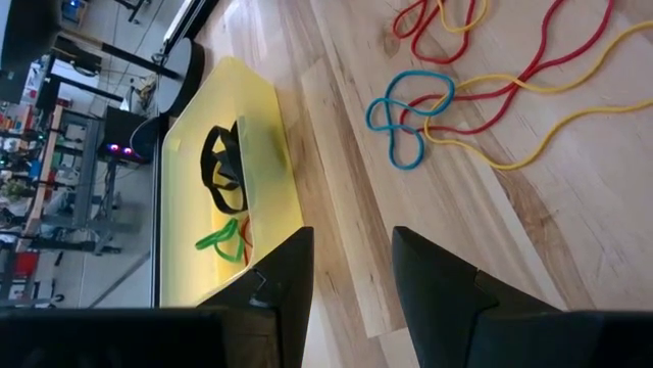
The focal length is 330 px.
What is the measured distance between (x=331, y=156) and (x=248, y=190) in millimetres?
79

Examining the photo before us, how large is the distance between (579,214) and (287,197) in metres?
0.226

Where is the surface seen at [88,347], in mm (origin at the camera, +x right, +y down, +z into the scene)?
(-26, 17, 35)

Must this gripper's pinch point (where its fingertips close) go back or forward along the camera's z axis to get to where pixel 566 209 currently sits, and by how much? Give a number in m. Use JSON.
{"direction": "forward", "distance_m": 0.054}

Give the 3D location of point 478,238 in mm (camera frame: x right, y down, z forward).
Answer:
(86, 30, 191)

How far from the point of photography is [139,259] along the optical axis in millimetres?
3049

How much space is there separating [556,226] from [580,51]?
0.310 feet

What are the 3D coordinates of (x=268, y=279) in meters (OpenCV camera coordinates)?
(-0.013, 0.019, 0.069)

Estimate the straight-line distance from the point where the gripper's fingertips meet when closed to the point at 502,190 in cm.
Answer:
12.0

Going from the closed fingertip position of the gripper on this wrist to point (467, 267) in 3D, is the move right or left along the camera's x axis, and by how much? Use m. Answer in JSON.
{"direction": "right", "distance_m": 0.022}

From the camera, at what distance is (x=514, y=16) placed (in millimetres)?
206

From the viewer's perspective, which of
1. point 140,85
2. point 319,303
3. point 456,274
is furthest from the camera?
point 140,85

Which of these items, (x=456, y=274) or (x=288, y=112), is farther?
(x=288, y=112)

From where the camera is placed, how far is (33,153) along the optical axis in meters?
3.079

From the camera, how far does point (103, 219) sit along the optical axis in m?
3.210

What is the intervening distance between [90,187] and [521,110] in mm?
3737

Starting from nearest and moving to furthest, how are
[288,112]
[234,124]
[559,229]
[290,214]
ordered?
1. [559,229]
2. [290,214]
3. [288,112]
4. [234,124]

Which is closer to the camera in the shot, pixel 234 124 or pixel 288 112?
pixel 288 112

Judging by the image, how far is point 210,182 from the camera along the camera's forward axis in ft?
1.401

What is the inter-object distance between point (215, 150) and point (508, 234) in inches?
14.32

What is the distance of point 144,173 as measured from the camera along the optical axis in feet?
11.228

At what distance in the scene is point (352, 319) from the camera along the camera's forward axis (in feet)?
0.788

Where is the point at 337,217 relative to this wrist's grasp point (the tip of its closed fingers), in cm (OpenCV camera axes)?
(-0.3, 0.6, 16.6)

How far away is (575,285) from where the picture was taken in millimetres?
154

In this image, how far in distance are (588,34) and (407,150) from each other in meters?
0.119

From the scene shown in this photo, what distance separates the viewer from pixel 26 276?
3.445m

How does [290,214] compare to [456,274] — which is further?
[290,214]
